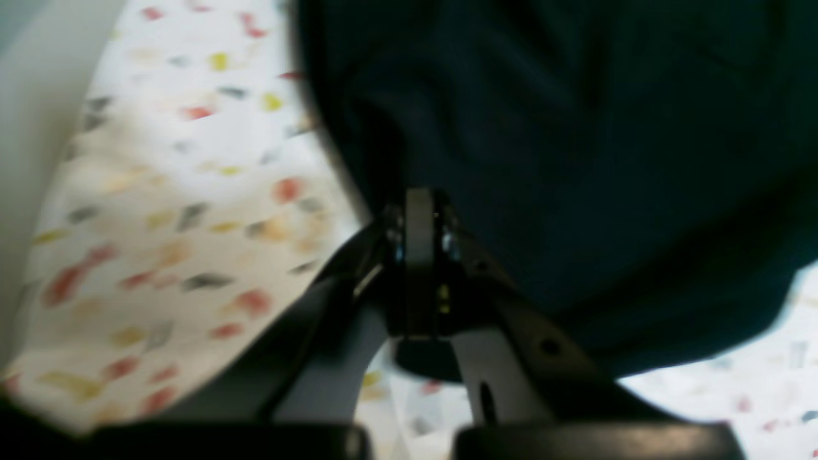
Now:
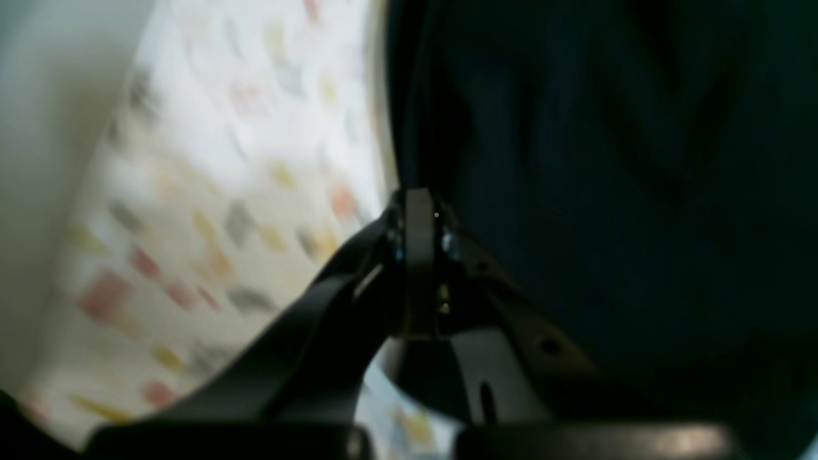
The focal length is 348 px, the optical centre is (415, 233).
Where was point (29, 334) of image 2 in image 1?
[1, 328]
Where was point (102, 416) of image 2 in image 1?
[73, 388]
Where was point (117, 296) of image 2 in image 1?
[83, 287]
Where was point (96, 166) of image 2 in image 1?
[60, 175]
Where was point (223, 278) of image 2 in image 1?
[179, 267]
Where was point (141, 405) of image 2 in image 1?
[106, 380]
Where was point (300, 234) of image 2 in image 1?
[247, 226]
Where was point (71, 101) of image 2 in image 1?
[36, 119]
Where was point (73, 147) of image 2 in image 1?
[39, 159]
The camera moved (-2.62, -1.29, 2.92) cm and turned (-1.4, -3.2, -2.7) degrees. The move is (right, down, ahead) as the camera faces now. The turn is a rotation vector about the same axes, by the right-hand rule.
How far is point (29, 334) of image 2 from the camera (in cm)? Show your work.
In image 1: (1, 328)
Lens distortion: too large to triangulate
Estimated depth ≈ 16.1 cm
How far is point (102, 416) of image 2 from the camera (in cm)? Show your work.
In image 1: (73, 388)
Lens distortion: too large to triangulate
Estimated depth ≈ 13.9 cm
